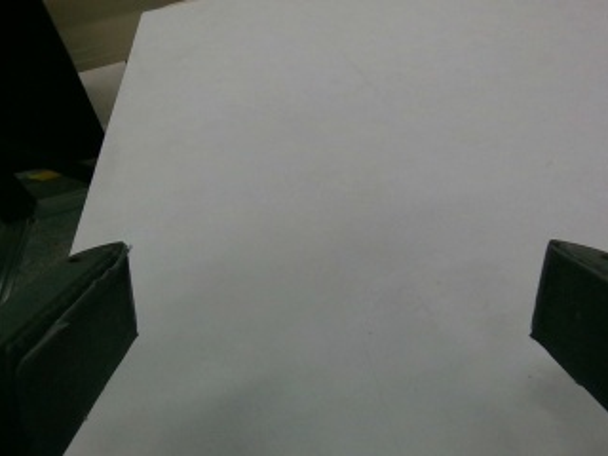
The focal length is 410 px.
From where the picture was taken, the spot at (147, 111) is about 23.6 centimeters away.
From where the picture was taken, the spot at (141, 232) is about 17.2 centimeters away.
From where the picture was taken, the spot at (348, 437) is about 11.2 centimeters away.
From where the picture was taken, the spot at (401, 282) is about 14.2 centimeters away.
